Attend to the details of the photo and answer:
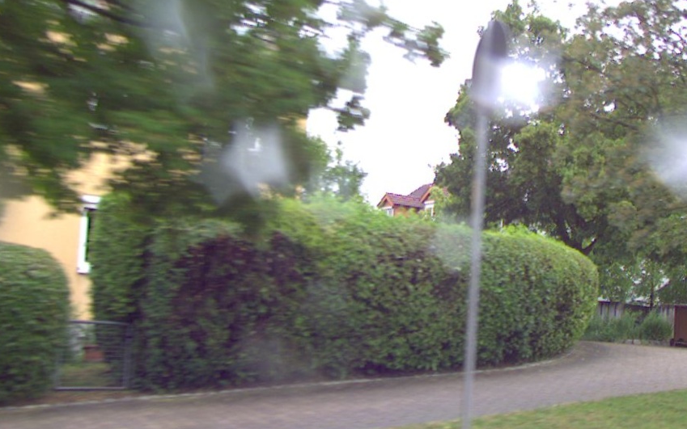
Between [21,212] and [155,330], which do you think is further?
[21,212]

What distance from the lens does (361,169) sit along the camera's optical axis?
14.5 m

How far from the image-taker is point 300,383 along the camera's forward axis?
10415 millimetres

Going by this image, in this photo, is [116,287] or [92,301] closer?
[116,287]

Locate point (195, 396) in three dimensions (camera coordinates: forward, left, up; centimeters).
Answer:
(940, 174, -207)

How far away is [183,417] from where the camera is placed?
8134 mm

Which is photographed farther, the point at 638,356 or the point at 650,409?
the point at 638,356

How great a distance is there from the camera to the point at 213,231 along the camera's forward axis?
949 centimetres

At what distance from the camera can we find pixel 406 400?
9.42 metres

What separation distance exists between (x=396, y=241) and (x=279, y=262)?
191 centimetres

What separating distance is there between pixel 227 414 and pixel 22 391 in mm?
2350

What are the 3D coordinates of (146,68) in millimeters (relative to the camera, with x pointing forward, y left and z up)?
(3798, 903, 640)

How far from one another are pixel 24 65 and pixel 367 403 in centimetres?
576

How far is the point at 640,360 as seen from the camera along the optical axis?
46.6 feet

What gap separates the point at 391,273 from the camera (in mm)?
11444

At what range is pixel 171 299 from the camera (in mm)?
9354

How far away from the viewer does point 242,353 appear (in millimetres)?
9950

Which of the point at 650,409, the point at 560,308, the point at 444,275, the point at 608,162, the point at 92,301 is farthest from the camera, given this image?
the point at 560,308

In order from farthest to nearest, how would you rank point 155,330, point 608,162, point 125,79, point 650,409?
point 155,330
point 608,162
point 650,409
point 125,79

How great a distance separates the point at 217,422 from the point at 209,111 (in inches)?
186

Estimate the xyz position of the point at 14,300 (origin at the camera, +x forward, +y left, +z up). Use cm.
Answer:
(843, 341, -87)

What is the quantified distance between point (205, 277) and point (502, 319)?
5.26 meters

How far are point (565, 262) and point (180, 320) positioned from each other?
765cm
